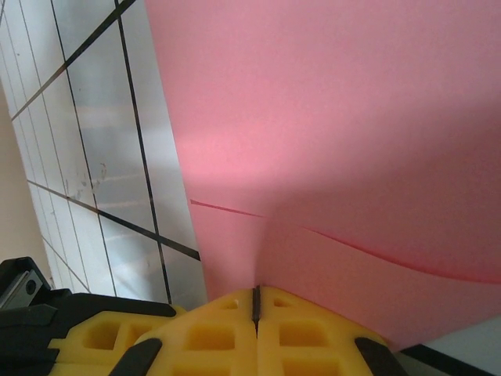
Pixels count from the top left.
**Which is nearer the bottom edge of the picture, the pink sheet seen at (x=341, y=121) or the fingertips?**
the fingertips

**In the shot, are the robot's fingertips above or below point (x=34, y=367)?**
above

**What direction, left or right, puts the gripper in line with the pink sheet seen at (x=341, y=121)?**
right

